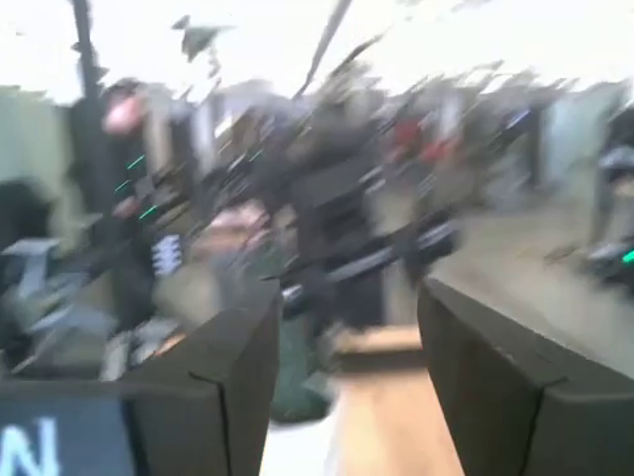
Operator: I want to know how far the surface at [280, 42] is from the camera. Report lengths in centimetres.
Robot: Approximately 370 cm.
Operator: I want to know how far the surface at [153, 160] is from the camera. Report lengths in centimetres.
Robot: Approximately 291 cm.
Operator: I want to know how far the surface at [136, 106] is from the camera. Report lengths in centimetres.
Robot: Approximately 279 cm.
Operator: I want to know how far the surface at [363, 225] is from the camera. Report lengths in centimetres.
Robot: Approximately 38 cm.
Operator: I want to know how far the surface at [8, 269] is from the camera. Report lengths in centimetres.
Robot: Approximately 275 cm.
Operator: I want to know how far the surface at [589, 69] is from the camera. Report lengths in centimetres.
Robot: Approximately 429 cm.
